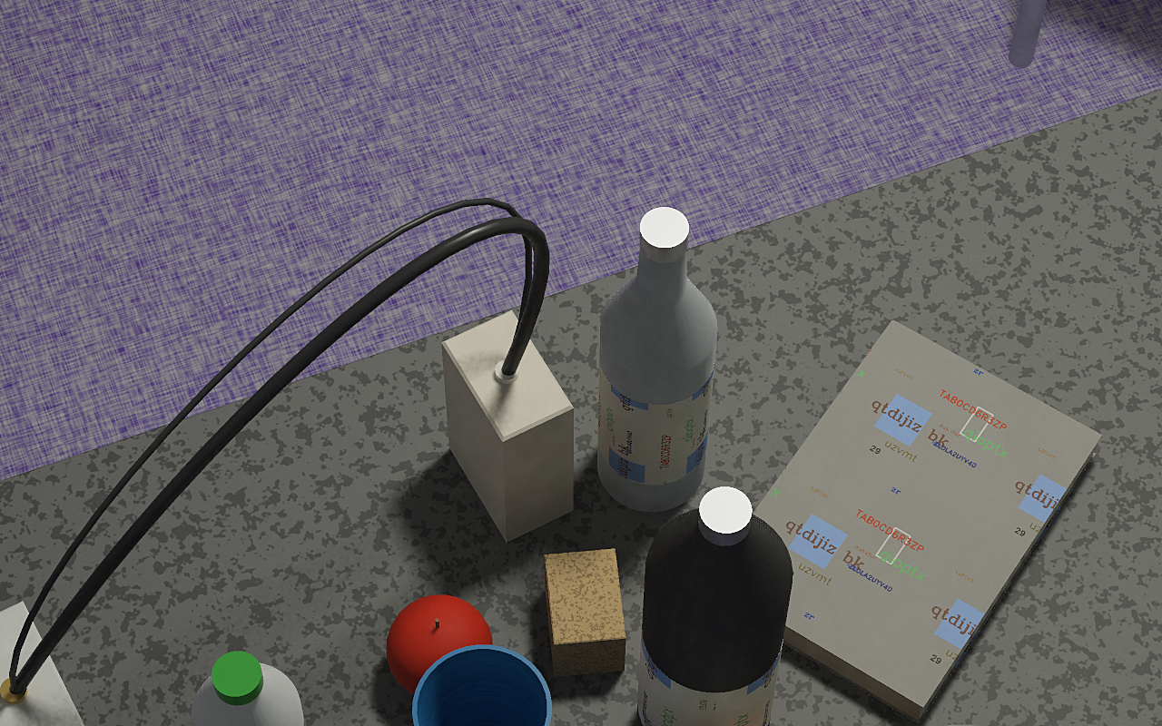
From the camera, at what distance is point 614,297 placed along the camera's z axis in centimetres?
175.0

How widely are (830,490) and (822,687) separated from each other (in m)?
0.138

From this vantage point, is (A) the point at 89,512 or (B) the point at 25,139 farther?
(B) the point at 25,139

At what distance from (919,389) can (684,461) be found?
0.620 ft

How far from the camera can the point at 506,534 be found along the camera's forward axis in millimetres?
1869

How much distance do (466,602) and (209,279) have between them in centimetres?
121.6

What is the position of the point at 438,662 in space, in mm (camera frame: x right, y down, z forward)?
(-91, 189, 1719)

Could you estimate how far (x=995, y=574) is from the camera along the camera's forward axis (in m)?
1.840

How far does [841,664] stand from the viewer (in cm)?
181.9

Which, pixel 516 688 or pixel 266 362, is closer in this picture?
pixel 516 688

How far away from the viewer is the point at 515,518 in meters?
1.857

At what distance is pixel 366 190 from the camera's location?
118.52 inches

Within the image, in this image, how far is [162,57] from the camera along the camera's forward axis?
122.17 inches

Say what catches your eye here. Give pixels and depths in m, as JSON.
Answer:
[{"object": "bottle", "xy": [655, 375], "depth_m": 1.735}]

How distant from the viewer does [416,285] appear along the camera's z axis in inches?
116.00

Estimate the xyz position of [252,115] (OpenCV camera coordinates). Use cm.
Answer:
(-37.0, -27.9, 306.2)

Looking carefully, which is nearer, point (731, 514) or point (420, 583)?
point (731, 514)

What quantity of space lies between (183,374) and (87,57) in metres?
0.444
